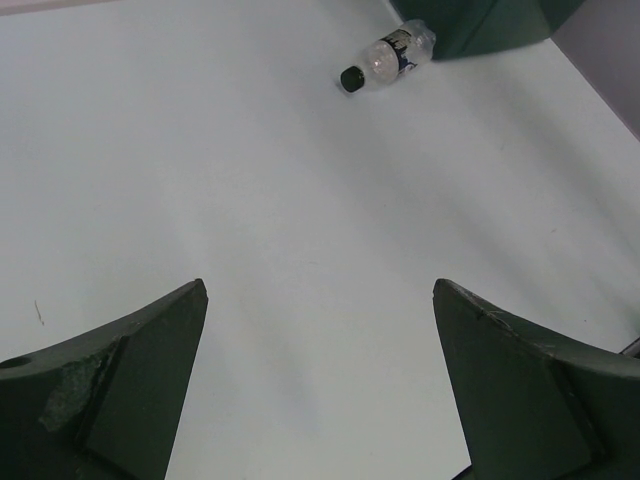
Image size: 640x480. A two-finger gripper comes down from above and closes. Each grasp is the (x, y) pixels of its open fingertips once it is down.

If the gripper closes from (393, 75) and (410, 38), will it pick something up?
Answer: No

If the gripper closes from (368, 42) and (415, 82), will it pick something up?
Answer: Yes

